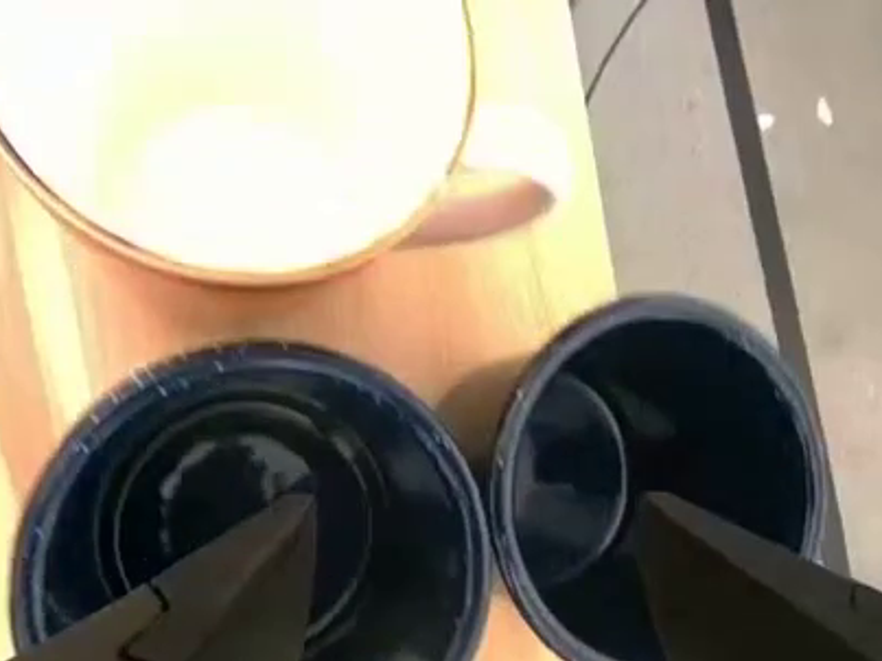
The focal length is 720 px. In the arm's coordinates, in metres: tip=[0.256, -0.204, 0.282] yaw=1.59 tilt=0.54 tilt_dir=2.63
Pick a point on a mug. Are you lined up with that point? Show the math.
Mug: at (263, 141)
Where the gripper would land: (332, 493)
Error right in the image ≈ -0.035 m
Error up in the image ≈ 0.067 m
Image right, in the arm's axes = (cos(yaw), sin(yaw)) = (cos(1.59), sin(1.59)) = (-0.019, 1.000)
Image up, in the arm's axes = (-sin(yaw), cos(yaw)) = (-1.000, -0.019)
Move = error right × image right + error up × image up = -0.035 × (-0.019, 1.000) + 0.067 × (-1.000, -0.019) = (-0.066, -0.036) m
Goal = tip + move = (0.256, -0.204) + (-0.066, -0.036) = (0.190, -0.240) m
Distance to move = √((-0.066)² + (-0.036)²) = 0.075 m
Lined up (within 0.02 m)? 0.075 ≥ 0.02, so no
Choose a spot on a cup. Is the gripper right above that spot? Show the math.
Cup: at (657, 401)
Where the gripper would land: (332, 493)
Error right in the image ≈ 0.106 m
Error up in the image ≈ 0.032 m
Image right, in the arm's axes = (cos(yaw), sin(yaw)) = (cos(1.59), sin(1.59)) = (-0.019, 1.000)
Image up, in the arm's axes = (-sin(yaw), cos(yaw)) = (-1.000, -0.019)
Move = error right × image right + error up × image up = 0.106 × (-0.019, 1.000) + 0.032 × (-1.000, -0.019) = (-0.034, 0.105) m
Goal = tip + move = (0.256, -0.204) + (-0.034, 0.105) = (0.222, -0.099) m
Distance to move = √((-0.034)² + 0.105²) = 0.110 m
Lined up (within 0.02 m)? 0.110 ≥ 0.02, so no
